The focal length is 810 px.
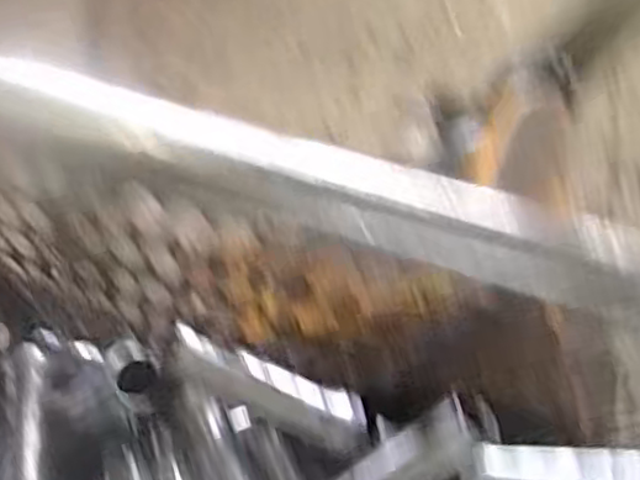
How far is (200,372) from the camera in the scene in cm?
67.8

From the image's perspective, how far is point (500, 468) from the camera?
66.5cm

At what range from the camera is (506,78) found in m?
0.747

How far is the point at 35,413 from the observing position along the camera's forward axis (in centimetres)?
71.0

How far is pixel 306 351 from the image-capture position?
670 millimetres

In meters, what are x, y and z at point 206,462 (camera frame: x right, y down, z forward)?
(-0.100, 0.197, 0.691)

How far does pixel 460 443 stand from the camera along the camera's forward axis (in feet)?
2.069

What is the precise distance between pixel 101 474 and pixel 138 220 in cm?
34.3

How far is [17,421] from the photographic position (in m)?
0.694

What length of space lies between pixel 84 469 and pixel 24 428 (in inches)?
3.49

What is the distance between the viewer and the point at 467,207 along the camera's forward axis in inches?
15.98

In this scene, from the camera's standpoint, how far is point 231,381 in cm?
68.5

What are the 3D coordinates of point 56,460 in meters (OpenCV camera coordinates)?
(-0.260, 0.218, 0.749)

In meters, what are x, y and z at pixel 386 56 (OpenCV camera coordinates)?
(0.085, -0.251, 1.223)
